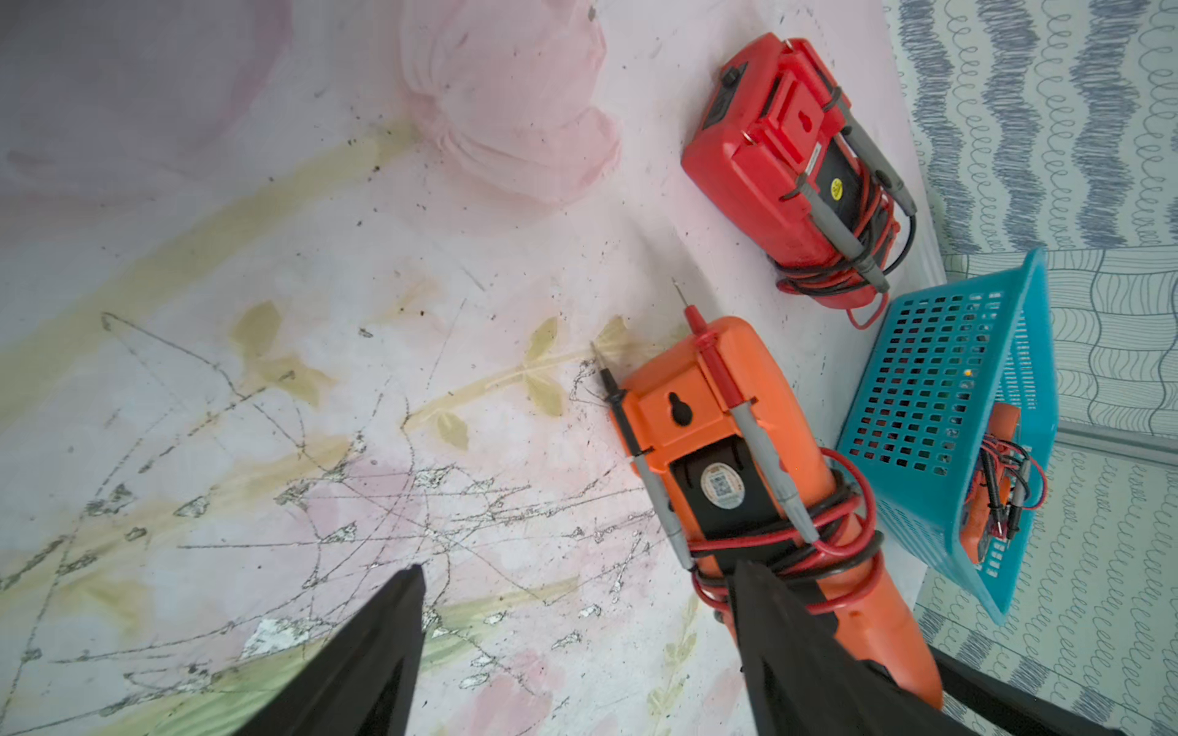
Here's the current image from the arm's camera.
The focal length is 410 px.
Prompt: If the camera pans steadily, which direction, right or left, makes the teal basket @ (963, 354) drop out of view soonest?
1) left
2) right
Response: 1

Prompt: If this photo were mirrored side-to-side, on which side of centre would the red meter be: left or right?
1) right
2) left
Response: 2

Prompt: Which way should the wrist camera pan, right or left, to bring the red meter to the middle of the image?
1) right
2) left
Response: 1

